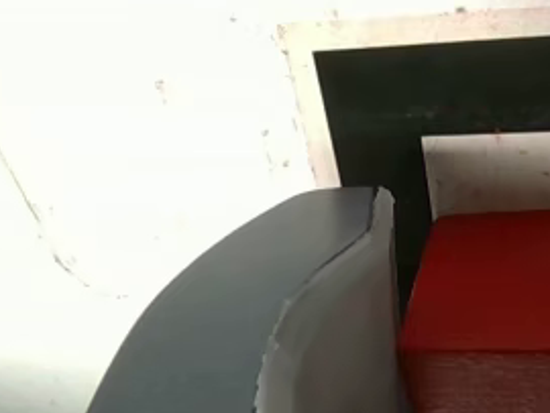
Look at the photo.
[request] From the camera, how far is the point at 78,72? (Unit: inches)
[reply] The camera is 6.7 inches from the point at 78,72.
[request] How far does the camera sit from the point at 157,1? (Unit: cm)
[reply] I'd estimate 15.5 centimeters.
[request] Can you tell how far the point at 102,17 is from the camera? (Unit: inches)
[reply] That's 6.3 inches.
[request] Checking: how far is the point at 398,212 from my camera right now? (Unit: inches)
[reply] Maybe 6.4 inches.
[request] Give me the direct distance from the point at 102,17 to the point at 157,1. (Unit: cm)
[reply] Somewhere around 1.3 centimeters.
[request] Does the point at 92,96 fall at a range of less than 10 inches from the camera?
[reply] Yes.
